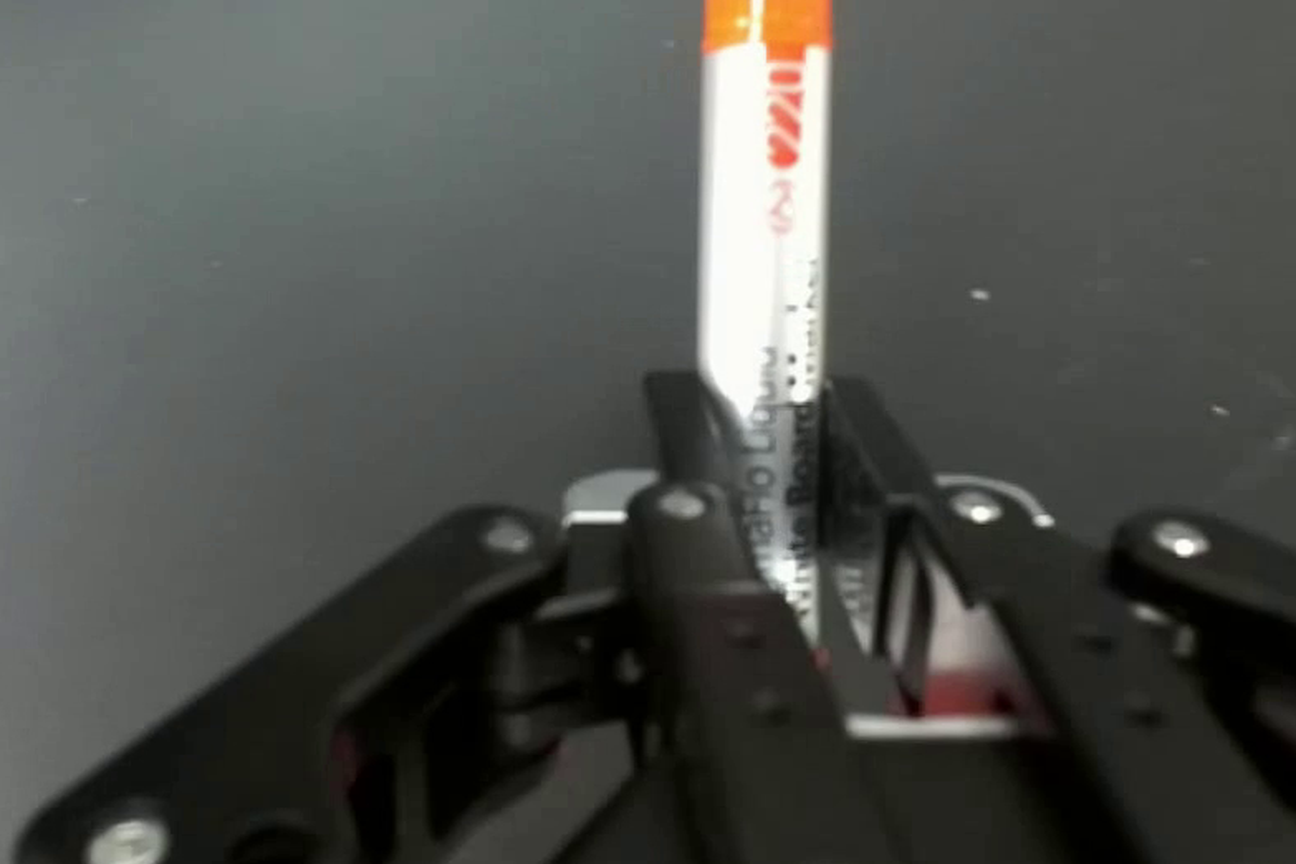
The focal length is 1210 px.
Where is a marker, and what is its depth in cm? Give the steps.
Position in the image: (765, 0)
Edges: (698, 301), (821, 303)
Apparent span = sqrt((821 - 698)**2 + (303 - 301)**2) = 123 px
Real span ~ 1.7 cm
Distance from the camera = focal length * real span / apparent span = 1210 * 1.7 / 123 = 16.7 cm
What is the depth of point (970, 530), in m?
0.123
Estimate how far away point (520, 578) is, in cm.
11.3
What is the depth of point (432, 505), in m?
0.229
